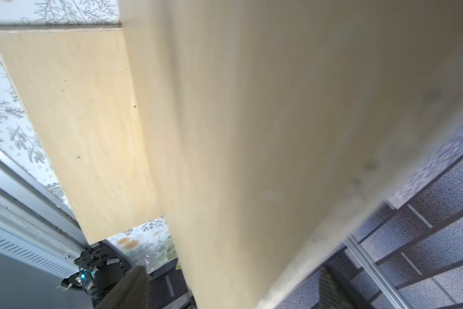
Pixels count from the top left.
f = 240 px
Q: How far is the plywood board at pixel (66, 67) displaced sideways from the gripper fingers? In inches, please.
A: 7.6 in to the left, approximately.
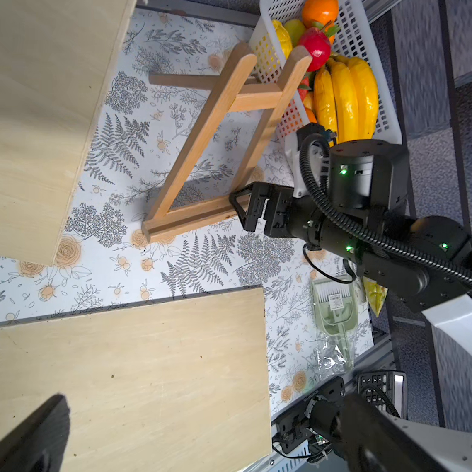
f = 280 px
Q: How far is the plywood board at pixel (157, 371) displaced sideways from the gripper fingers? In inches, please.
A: 2.7 in to the left, approximately.
